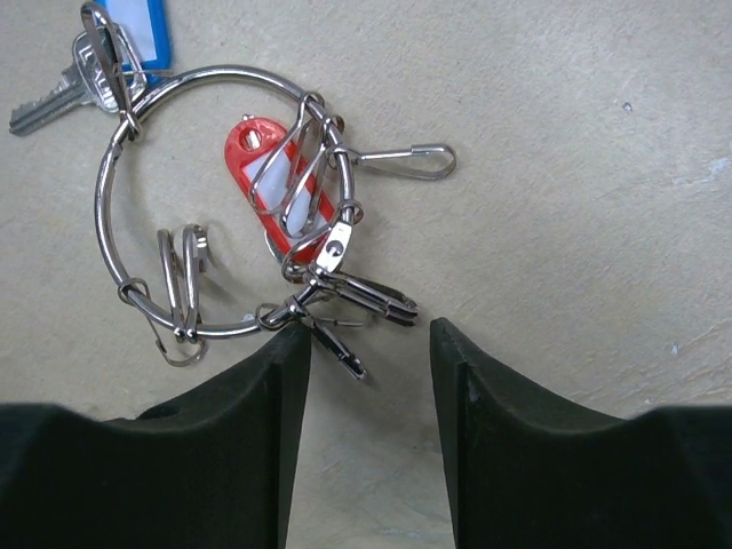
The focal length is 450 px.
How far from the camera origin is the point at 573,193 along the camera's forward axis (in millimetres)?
140

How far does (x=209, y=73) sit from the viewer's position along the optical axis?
0.458ft

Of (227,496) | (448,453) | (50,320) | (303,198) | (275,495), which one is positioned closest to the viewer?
(227,496)

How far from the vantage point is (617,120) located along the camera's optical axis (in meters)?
0.13

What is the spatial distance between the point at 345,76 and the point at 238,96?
3.5cm

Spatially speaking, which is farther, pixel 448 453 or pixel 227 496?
pixel 448 453

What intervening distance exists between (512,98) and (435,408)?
0.345 feet

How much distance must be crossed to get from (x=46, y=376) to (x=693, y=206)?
0.766 ft

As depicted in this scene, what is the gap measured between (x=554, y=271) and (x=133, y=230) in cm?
14.2

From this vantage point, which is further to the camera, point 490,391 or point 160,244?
point 160,244

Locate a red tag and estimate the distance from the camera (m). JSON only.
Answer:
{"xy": [268, 182], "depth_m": 0.142}

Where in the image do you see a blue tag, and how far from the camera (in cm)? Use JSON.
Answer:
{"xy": [143, 33], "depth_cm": 13.6}

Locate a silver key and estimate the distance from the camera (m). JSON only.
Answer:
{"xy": [52, 100], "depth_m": 0.145}

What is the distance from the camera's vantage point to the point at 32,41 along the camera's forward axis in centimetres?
14.3

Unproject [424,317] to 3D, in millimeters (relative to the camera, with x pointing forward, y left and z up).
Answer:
(152, -17, -12)

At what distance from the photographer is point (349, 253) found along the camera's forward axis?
0.15 m

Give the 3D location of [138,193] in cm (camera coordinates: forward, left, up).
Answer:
(15.1, 7.9, 2.9)

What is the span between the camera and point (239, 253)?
152 mm

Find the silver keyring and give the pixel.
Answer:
(108,206)

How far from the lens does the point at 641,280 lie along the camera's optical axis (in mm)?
144

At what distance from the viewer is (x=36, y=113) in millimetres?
146
